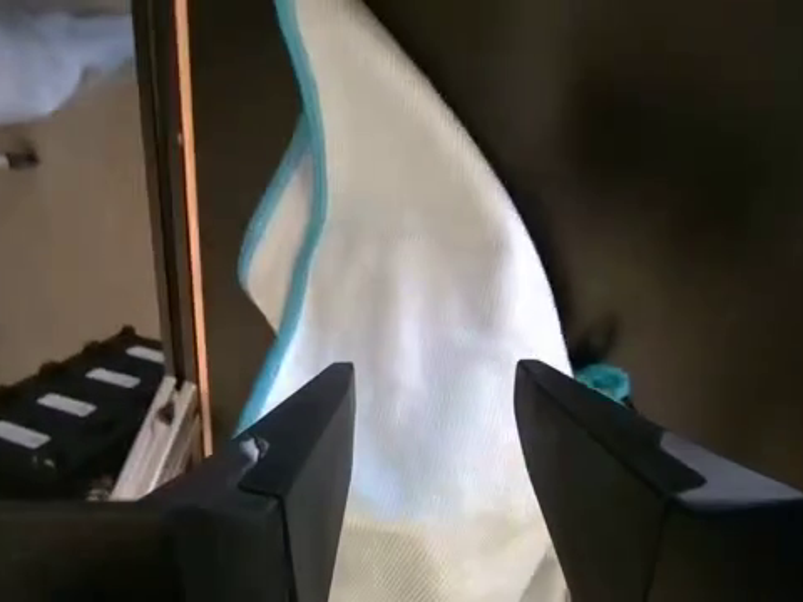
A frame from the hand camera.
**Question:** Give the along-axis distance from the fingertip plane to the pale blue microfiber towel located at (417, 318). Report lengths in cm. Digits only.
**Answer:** 6.9

